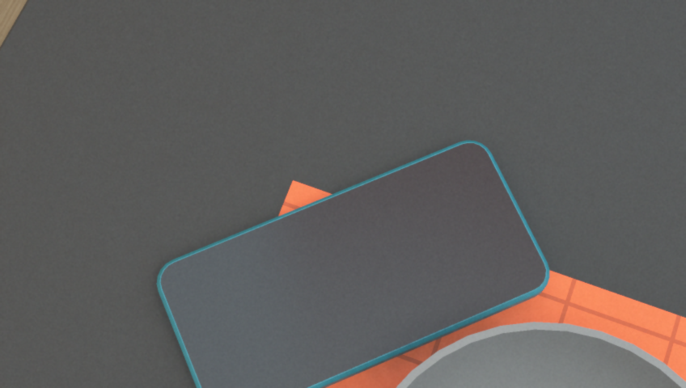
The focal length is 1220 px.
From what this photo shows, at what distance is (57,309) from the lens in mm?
532

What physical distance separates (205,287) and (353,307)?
0.06 m

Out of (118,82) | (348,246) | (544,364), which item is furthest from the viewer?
(118,82)

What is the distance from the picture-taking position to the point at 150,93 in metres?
0.57

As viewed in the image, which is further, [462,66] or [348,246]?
[462,66]

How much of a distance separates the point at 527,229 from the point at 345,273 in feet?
0.27

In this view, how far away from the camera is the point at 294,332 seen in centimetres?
52.0

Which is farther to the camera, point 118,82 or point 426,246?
point 118,82

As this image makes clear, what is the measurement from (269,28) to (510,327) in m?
0.20

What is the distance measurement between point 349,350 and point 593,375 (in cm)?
10.2

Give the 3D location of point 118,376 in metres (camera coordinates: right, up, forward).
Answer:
(-0.096, -0.078, 0.523)

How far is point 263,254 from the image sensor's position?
531 mm

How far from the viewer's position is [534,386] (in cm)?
50.0

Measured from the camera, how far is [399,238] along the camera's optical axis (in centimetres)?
53.4

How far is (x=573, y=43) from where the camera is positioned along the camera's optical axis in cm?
57.5

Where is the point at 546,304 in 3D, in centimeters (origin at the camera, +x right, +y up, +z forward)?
(8.9, -4.8, 53.3)

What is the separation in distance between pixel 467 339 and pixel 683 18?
0.21 m

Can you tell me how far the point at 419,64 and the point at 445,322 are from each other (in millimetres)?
126

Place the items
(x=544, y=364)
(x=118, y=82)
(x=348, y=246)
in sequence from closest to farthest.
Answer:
1. (x=544, y=364)
2. (x=348, y=246)
3. (x=118, y=82)

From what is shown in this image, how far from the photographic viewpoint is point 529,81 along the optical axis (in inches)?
22.39

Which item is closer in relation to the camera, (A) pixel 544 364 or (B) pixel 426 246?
(A) pixel 544 364

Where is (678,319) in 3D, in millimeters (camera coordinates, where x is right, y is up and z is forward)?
(146, -55, 531)

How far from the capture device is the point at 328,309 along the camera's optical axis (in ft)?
1.72
